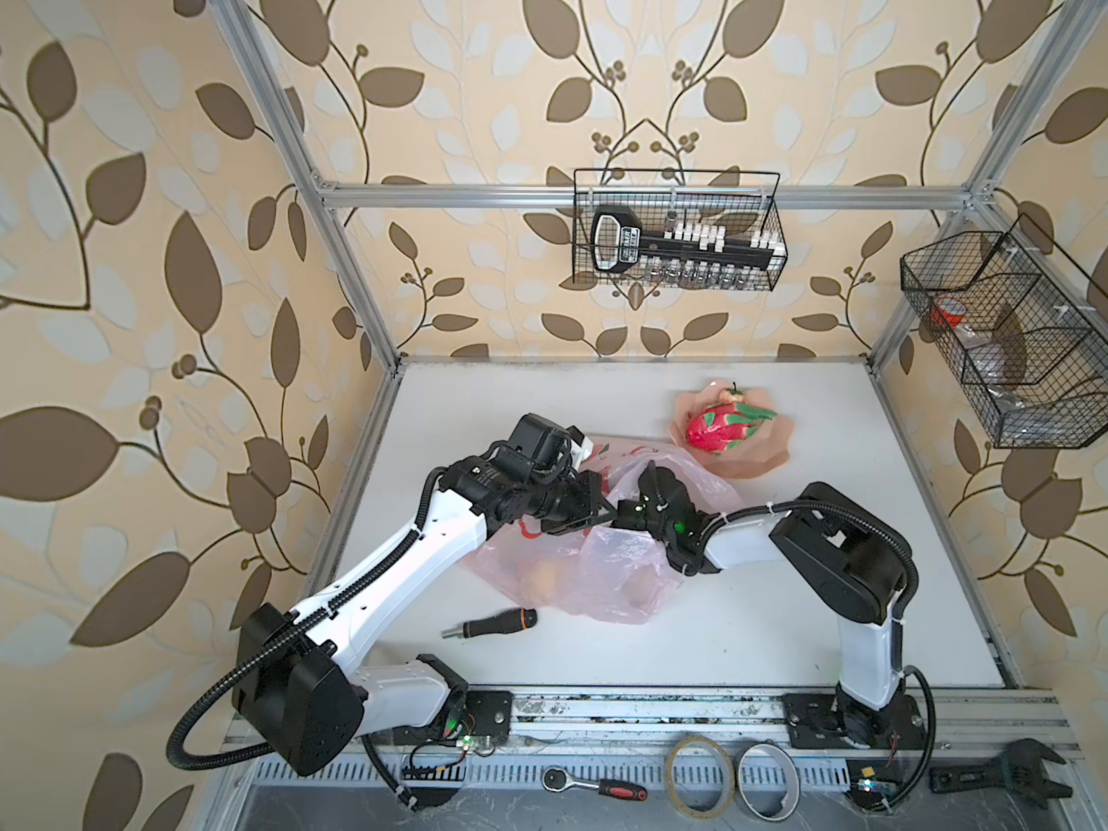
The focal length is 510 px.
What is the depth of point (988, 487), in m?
0.92
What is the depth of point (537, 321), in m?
1.18
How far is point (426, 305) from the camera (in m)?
1.16
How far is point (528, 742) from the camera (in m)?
0.74
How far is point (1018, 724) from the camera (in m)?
0.77
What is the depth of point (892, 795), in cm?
69.8
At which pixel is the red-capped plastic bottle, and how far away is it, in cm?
(995, 337), 84.0 cm
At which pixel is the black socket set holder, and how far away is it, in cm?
(621, 242), 85.6 cm
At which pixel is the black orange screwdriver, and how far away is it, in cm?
(521, 619), 81.9 cm
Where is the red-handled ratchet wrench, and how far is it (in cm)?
(555, 779), 69.5 cm
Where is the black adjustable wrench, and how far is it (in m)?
(1016, 769), 0.707 m
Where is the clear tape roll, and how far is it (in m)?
(727, 760), 0.684 m
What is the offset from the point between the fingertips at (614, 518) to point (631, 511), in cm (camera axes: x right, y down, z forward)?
2.9, 0.0, 5.1
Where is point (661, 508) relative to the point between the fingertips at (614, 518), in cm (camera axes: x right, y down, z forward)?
6.6, -2.1, -3.6
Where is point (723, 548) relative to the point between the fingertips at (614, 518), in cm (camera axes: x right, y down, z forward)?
14.3, 2.4, -7.7
